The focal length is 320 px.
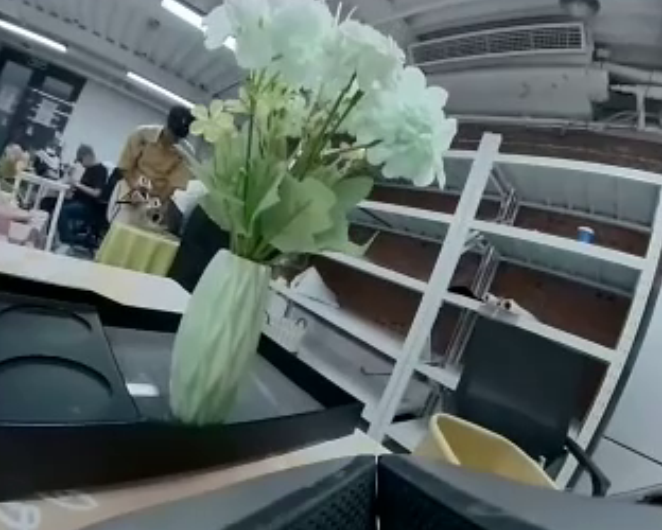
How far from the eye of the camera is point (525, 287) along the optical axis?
1863 millimetres

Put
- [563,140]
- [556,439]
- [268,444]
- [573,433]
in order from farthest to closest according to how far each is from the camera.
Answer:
[563,140]
[573,433]
[556,439]
[268,444]

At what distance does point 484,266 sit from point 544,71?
4.413 ft

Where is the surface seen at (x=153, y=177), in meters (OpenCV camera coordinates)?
(-1.146, -0.581, 1.974)

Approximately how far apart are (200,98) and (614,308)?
19.300 feet

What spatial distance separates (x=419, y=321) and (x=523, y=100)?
5.831 feet

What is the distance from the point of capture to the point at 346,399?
1.004 ft

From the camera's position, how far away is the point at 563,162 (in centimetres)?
135.2

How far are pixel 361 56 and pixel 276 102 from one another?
5.1 cm

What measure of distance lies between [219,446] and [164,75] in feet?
19.372

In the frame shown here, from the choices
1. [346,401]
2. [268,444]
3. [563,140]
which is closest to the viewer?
[268,444]

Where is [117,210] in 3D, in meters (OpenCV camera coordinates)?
(-1.464, -0.393, 2.048)

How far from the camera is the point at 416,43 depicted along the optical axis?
209.2 centimetres

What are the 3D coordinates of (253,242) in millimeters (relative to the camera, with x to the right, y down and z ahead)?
(-49, -15, 205)

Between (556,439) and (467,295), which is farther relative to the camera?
(467,295)

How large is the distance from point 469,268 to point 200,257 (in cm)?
180.3

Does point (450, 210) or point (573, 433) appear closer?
point (573, 433)

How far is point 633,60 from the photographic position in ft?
4.466

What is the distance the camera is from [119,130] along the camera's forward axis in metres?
5.124

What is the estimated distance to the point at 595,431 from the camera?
3.205 ft

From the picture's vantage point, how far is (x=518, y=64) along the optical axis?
1.734 metres

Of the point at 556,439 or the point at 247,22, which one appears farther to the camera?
the point at 556,439

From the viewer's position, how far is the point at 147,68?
4368mm
